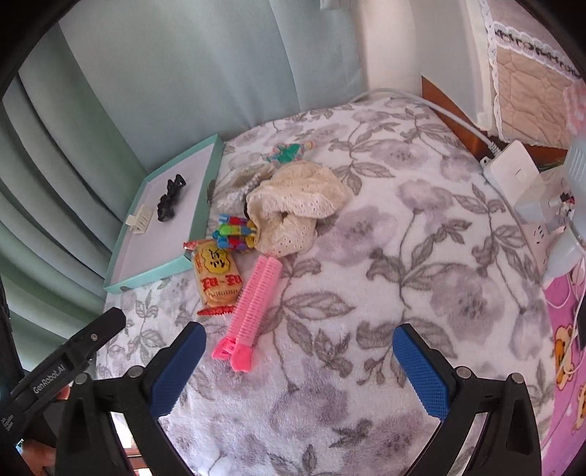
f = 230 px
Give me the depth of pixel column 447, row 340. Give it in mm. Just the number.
139
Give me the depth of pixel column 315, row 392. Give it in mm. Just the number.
156
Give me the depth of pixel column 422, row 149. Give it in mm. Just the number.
238
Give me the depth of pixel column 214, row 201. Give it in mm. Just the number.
318
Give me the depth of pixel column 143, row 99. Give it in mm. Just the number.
271
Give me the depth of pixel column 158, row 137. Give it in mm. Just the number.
364
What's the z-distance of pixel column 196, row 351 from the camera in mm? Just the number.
89
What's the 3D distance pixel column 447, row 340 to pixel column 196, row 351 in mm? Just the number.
173
